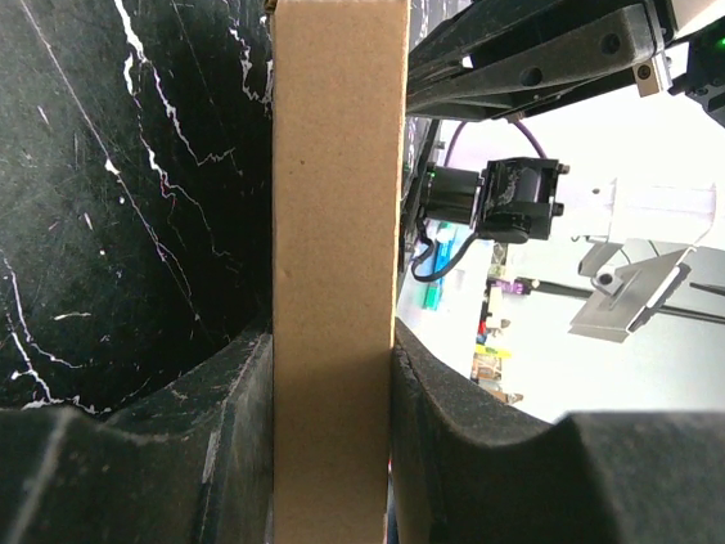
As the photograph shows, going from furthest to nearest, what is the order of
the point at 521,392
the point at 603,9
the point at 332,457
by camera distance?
1. the point at 521,392
2. the point at 603,9
3. the point at 332,457

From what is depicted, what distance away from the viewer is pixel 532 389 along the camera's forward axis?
328.4 cm

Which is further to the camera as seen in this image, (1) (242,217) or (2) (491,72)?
(2) (491,72)

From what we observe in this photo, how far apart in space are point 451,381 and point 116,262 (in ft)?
0.252

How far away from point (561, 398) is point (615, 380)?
1.437 ft

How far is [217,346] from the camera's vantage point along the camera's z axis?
16.8 cm

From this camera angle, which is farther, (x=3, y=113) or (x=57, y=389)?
(x=57, y=389)

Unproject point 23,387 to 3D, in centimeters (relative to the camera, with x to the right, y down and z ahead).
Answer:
(-6.4, 2.2, 9.2)

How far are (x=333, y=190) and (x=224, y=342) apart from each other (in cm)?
8.5

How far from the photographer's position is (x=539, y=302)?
3526mm

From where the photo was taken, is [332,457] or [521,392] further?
[521,392]

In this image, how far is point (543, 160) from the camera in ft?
1.757

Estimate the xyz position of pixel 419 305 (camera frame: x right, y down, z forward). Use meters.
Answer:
(0.099, 0.058, 0.887)

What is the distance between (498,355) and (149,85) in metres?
3.186

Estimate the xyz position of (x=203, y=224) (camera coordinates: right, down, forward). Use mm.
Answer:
(-46, -14, 143)

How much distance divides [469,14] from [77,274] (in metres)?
0.199

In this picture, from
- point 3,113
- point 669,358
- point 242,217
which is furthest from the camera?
point 669,358

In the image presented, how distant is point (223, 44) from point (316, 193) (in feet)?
0.195

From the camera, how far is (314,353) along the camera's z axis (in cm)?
11.9

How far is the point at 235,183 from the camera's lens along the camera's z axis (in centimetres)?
15.8

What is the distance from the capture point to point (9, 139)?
3.11 inches

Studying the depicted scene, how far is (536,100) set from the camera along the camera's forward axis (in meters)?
0.252

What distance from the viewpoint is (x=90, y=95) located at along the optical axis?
3.70 inches
